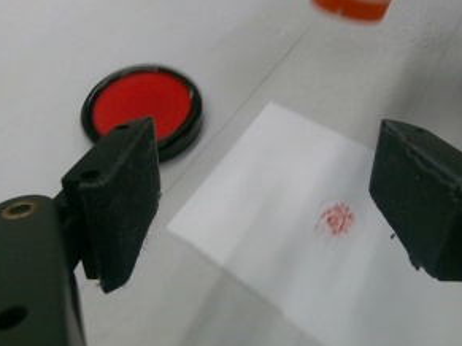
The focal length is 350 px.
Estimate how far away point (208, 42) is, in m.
0.243
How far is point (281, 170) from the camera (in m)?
0.186
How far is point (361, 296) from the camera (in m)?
0.151
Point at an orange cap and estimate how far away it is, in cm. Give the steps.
Pixel: (358, 2)
Edges: (313, 2), (389, 2)
Size in pixels = 389 - 313 = 76 px
Actual size ~ 2.4 cm
Depth = focal length * actual size / size in pixels = 350 * 2.4 / 76 = 11.1 cm
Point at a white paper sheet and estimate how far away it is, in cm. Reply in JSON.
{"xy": [281, 218], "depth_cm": 17.1}
